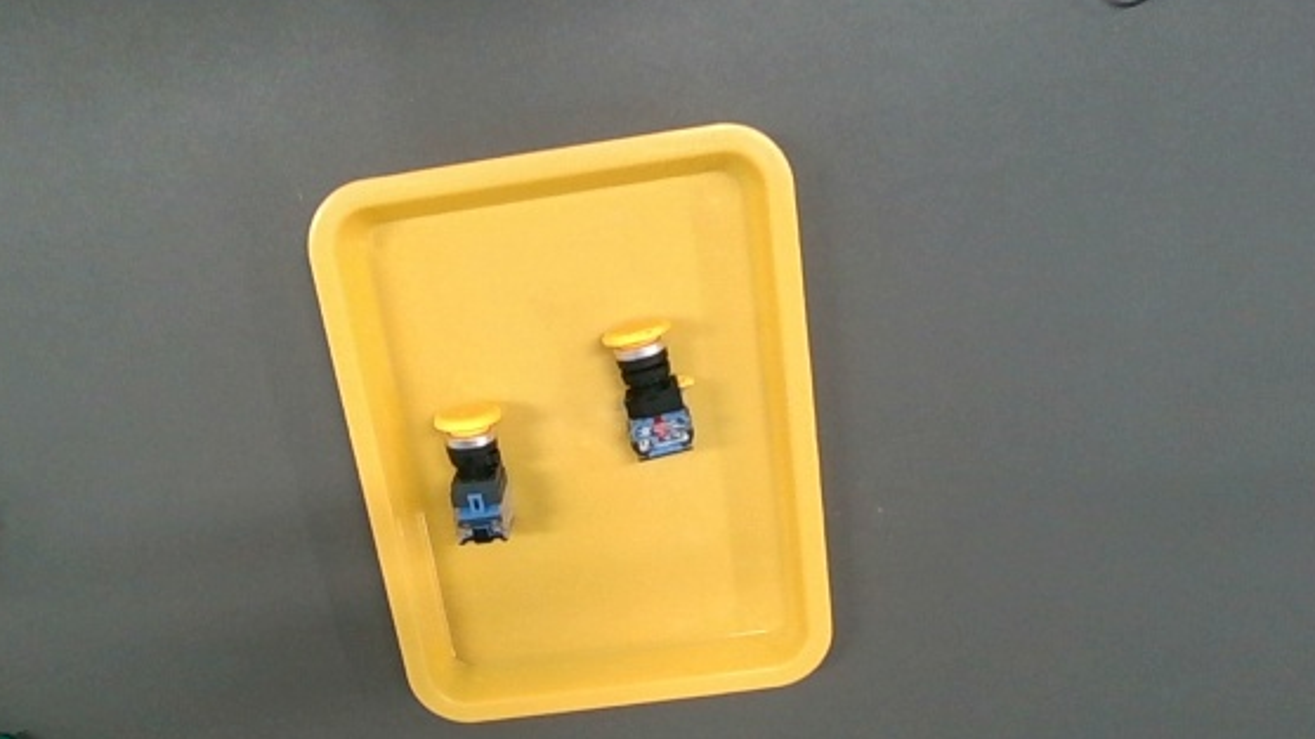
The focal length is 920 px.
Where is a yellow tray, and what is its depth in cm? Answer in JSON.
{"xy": [657, 579], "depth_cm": 58.0}
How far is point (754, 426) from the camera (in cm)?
54.9
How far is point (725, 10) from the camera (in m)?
0.485
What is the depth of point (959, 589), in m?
0.575
